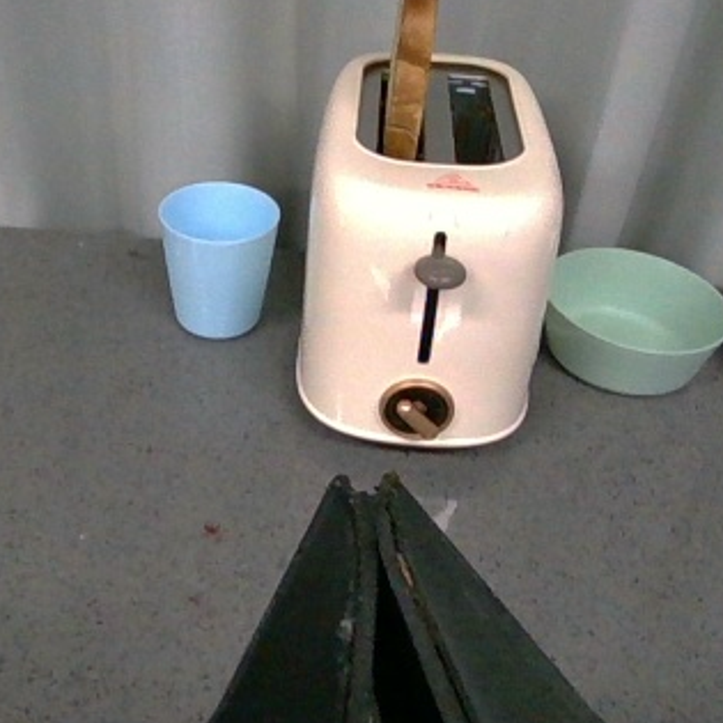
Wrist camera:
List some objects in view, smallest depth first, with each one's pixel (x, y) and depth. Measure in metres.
- cream toaster: [428, 276], 0.423 m
- blue cup: [219, 237], 0.634 m

